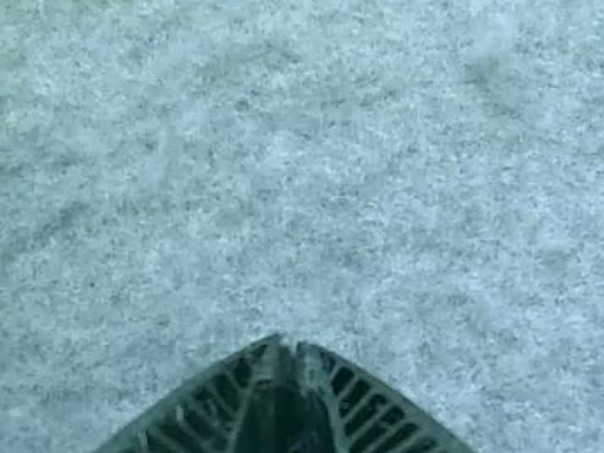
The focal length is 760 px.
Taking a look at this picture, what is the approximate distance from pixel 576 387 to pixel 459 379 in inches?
1.01

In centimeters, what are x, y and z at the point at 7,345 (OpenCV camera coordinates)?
(-6.5, 2.6, 17.4)

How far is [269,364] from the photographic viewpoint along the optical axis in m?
0.12

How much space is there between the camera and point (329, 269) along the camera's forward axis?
179 mm

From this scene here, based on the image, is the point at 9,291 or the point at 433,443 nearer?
the point at 433,443

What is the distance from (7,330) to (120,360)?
0.03m

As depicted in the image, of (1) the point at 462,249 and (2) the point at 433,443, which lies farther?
(1) the point at 462,249

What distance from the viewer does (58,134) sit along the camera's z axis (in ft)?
0.65

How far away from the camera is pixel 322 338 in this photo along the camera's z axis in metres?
0.17

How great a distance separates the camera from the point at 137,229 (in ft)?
0.61

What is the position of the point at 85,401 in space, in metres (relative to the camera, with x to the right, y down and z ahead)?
(-0.046, 0.038, 0.168)

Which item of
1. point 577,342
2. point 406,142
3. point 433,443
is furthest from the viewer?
point 406,142

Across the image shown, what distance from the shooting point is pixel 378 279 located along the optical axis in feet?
0.58

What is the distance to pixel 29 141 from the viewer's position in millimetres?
196

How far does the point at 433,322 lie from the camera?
6.80 inches

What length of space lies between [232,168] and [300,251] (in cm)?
2.8

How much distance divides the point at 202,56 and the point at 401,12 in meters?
0.06

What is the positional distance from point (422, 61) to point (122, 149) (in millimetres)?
81

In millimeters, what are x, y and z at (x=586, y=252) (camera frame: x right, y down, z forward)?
(68, 6, 179)

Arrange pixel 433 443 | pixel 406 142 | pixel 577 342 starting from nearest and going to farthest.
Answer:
pixel 433 443 < pixel 577 342 < pixel 406 142

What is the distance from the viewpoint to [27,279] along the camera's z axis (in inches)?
7.10

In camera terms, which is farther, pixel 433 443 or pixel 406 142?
pixel 406 142
